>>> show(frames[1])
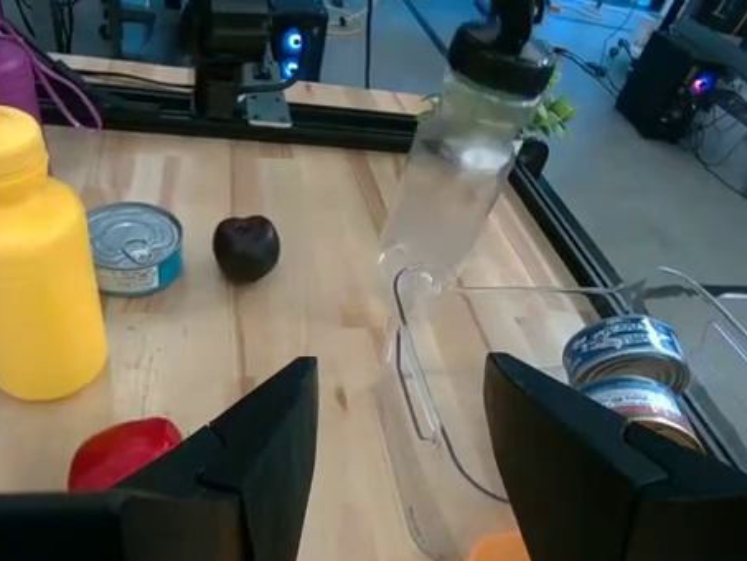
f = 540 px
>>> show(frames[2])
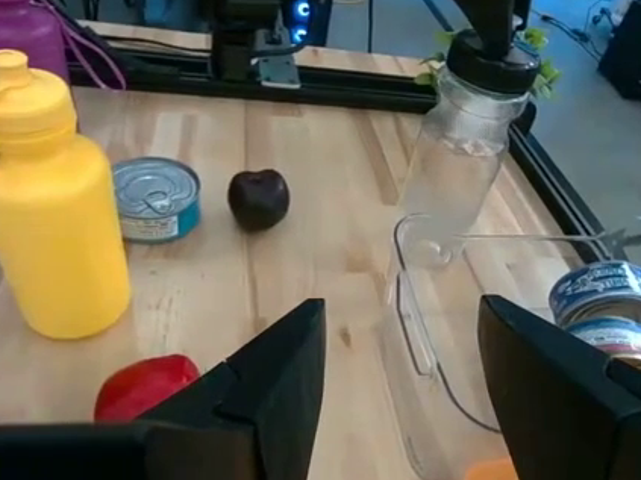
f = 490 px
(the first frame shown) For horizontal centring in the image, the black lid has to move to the left.
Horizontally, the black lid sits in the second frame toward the right.
